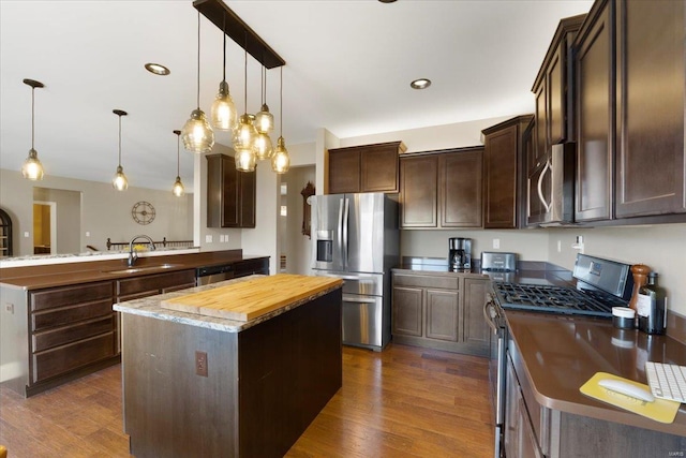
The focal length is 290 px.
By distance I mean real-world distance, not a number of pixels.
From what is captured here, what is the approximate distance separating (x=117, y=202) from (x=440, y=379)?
924 centimetres

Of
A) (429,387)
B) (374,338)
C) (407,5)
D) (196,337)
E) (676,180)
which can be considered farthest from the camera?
(374,338)

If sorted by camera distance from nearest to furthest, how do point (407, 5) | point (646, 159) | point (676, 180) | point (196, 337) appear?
1. point (676, 180)
2. point (646, 159)
3. point (196, 337)
4. point (407, 5)

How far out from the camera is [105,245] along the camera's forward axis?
791cm

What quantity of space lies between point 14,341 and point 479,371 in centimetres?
403

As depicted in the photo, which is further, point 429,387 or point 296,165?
point 296,165

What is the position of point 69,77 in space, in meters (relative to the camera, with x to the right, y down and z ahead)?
(-2.50, -1.38, 2.66)

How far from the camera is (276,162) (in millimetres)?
2455

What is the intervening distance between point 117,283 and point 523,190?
4.05 metres

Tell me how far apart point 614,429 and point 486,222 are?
258cm

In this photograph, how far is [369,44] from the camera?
217 cm

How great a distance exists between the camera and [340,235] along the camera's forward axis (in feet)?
11.3

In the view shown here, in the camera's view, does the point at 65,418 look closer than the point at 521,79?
Yes

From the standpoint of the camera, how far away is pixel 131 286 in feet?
9.66

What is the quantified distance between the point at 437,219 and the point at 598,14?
95.3 inches

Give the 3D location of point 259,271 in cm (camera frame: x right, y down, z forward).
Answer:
(-133, 69, 467)

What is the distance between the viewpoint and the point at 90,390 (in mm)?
2439

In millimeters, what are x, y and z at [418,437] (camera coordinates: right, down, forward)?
(495, 1362, 1910)

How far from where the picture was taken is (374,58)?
235 centimetres

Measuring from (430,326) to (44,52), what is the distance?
4242 mm

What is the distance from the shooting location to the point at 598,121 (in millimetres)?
1162

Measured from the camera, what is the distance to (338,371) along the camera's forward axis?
2.48 meters

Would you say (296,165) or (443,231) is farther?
(296,165)
